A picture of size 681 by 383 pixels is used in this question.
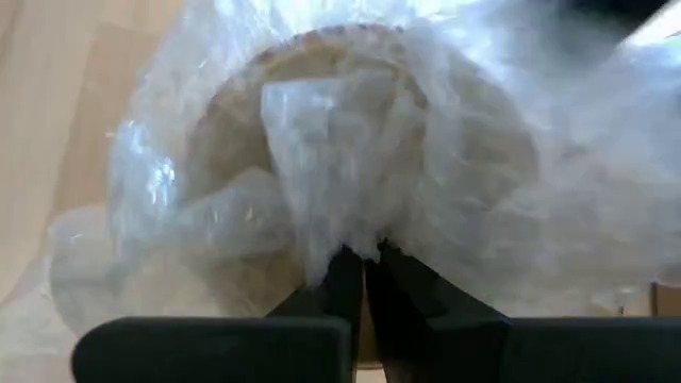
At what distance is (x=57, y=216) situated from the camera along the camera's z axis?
15.8cm

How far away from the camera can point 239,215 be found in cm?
10.3

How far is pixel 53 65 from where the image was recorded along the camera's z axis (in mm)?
163

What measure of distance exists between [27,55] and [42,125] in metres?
0.034

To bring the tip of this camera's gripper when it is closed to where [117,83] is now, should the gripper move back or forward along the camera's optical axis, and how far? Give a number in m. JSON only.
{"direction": "forward", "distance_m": 0.058}

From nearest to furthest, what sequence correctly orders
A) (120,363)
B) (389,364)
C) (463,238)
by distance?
(120,363)
(389,364)
(463,238)

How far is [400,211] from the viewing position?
10.1 centimetres

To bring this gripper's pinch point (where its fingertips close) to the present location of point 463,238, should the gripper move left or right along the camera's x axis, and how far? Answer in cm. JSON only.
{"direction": "right", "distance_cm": 2.6}

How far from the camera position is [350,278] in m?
0.073

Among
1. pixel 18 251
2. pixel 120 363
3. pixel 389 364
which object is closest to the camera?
pixel 120 363

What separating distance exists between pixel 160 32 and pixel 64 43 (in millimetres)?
44

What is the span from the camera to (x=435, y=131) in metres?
0.103

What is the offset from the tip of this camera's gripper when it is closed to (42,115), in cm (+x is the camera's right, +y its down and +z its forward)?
(-15.0, -5.5, 5.1)

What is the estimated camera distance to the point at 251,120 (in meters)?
0.106

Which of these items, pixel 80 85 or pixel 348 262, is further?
pixel 80 85

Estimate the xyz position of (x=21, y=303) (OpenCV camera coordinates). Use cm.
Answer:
(-14.1, 5.0, 15.2)

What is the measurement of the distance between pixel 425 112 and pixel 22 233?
0.597 feet

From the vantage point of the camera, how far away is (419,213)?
0.332 ft

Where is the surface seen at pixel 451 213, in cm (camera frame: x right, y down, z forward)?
(3.3, 0.6, 10.2)

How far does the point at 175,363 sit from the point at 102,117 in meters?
0.170

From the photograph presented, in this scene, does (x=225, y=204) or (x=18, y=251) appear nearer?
(x=225, y=204)

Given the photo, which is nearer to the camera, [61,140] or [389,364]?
[389,364]

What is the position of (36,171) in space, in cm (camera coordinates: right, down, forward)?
(-14.0, -1.0, 15.8)

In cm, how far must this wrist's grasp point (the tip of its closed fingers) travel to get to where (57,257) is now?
14.1

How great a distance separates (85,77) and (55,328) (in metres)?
0.117

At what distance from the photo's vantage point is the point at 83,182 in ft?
0.528
